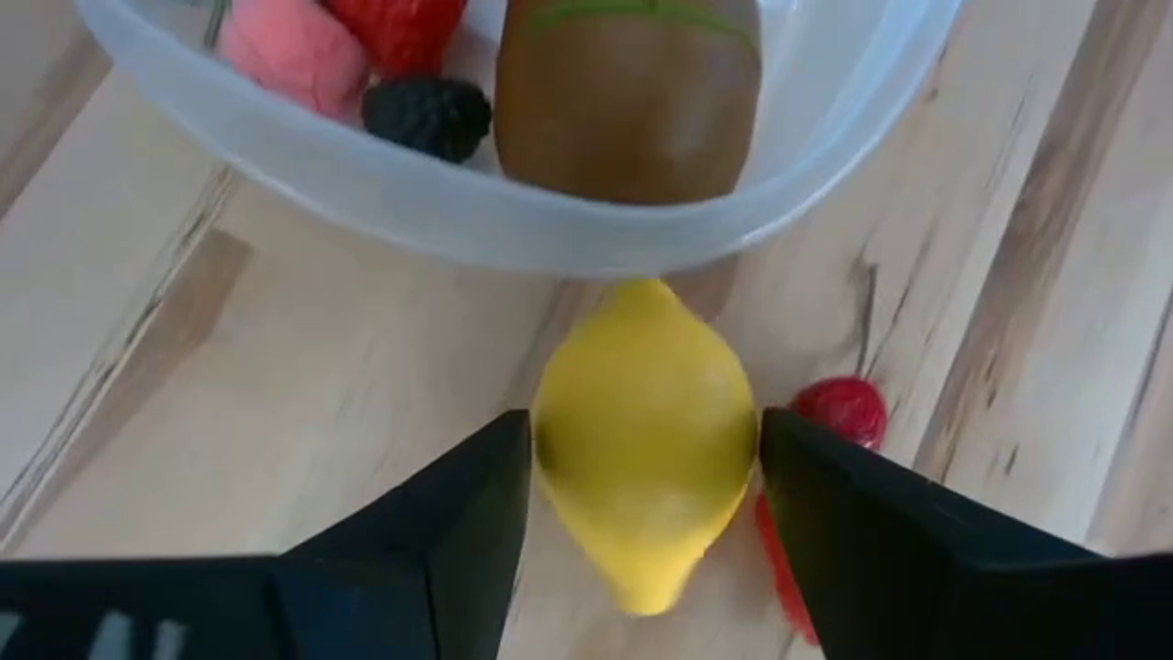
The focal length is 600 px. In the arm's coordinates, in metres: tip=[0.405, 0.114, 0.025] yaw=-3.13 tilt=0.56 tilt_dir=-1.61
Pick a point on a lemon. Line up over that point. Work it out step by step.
Lemon: pixel (646, 440)
Spot straight below the gripper: (655, 435)
Offset right in the picture: about -0.003 m
Offset up in the picture: about -0.002 m
Picture right, in the arm's axes = (cos(yaw), sin(yaw)) = (cos(-3.13), sin(-3.13)) = (-1.000, -0.012)
Picture up, in the arm's axes = (-sin(yaw), cos(yaw)) = (0.012, -1.000)
Move = offset right * picture right + offset up * picture up = -0.003 * (-1.000, -0.012) + (-0.002) * (0.012, -1.000) = (0.003, 0.002) m
Target = tip + move = (0.405, 0.114) + (0.003, 0.002) = (0.408, 0.116) m
Length of the move = sqrt(0.003^2 + 0.002^2) = 0.004 m
Already lined up (within 0.02 m)? 0.004 < 0.02, so yes
